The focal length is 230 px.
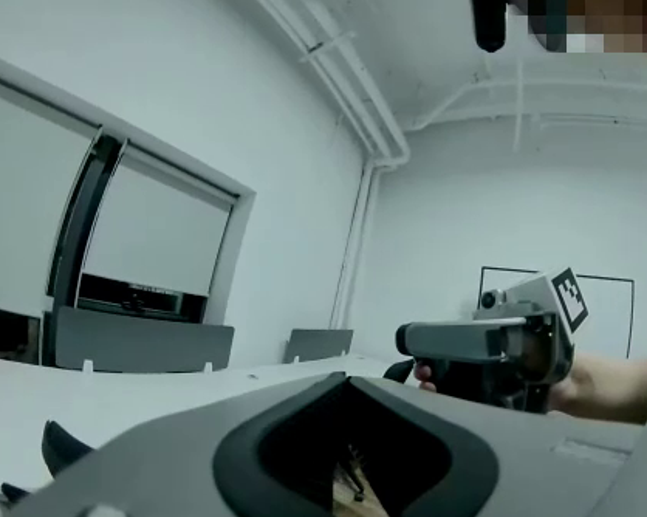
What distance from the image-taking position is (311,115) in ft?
5.54

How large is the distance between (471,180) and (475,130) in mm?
664

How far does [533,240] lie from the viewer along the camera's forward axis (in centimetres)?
154.9

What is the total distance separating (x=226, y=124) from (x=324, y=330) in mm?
1519

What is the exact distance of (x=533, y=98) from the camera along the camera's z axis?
149.3cm

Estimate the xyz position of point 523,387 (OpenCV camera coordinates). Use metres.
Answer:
(0.164, 0.109, 0.138)

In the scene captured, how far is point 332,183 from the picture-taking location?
1948mm

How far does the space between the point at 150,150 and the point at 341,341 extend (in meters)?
1.88

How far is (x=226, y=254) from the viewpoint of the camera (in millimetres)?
1337

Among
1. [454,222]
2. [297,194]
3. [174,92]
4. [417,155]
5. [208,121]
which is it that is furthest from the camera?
[417,155]

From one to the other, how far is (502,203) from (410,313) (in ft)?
4.38

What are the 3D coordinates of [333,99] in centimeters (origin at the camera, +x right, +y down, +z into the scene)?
(6.9, -144.2, 188.6)

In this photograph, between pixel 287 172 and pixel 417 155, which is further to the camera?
pixel 417 155

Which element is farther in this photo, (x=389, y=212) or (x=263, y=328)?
(x=389, y=212)

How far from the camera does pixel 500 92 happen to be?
165.4 centimetres

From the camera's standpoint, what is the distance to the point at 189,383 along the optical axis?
2.986ft

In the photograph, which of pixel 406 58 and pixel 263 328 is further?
pixel 406 58

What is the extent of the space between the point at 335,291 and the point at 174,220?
1.40 m

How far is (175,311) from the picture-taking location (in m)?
1.28

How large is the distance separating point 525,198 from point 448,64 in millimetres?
1510

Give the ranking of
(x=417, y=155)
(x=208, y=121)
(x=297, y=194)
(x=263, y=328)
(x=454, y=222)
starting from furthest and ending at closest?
(x=417, y=155)
(x=454, y=222)
(x=297, y=194)
(x=263, y=328)
(x=208, y=121)

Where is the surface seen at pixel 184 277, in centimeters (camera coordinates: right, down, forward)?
(-77.5, 10.6, 121.7)

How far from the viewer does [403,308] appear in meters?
2.02
